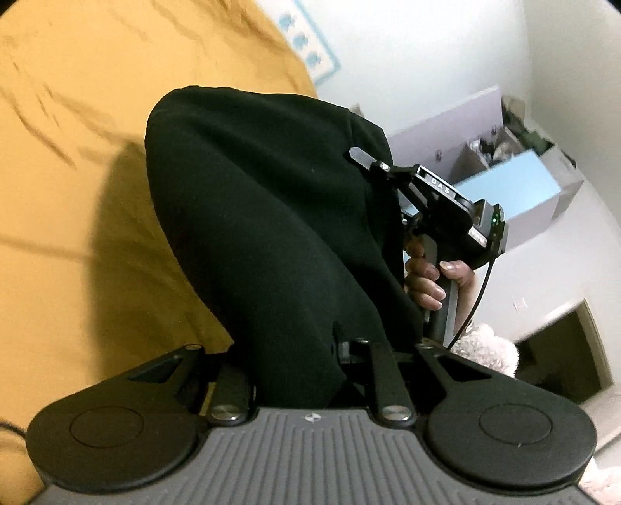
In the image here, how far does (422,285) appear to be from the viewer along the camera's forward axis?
0.289 meters

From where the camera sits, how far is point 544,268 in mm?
1788

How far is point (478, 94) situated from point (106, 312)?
8.418ft

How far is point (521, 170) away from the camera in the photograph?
1.602 m

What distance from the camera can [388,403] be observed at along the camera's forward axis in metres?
0.064

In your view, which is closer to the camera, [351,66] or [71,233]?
[71,233]

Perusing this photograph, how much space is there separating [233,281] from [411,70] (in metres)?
2.221

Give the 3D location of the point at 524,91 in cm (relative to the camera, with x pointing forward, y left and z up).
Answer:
(176.9, -189.6, 150.2)

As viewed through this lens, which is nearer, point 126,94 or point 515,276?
point 126,94

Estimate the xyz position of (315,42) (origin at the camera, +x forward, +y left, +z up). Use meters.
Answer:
(1.447, -0.013, 1.338)

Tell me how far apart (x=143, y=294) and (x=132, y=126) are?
0.661ft

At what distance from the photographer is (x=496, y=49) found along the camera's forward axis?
1465mm

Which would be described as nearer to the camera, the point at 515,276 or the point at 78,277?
the point at 78,277

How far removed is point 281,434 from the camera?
56 millimetres

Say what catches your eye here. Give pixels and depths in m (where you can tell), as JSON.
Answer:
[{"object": "mustard-yellow bed cover", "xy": [70, 156]}, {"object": "small black garment", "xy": [263, 217]}, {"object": "lilac cabinet", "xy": [503, 162], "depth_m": 1.704}, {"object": "doorway", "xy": [562, 350]}]

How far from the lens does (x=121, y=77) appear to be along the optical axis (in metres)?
0.261

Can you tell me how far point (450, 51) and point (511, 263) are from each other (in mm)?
1713

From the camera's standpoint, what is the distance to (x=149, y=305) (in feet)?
0.676
